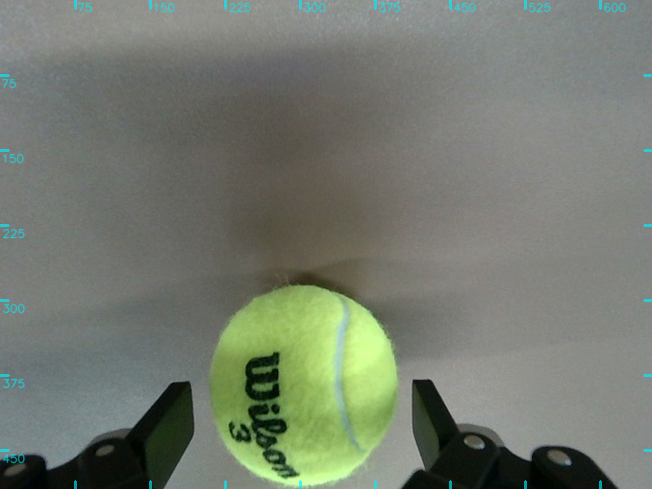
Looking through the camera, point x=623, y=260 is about 15.6 centimetres away.
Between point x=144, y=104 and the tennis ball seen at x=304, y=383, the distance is 10.2 centimetres.
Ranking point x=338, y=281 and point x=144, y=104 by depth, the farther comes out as point x=338, y=281.
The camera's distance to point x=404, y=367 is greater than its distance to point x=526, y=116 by 5.1 centimetres.
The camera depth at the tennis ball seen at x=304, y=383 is 11.2 centimetres.
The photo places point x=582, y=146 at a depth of 13.5 centimetres.
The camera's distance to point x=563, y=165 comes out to 13.8 centimetres.
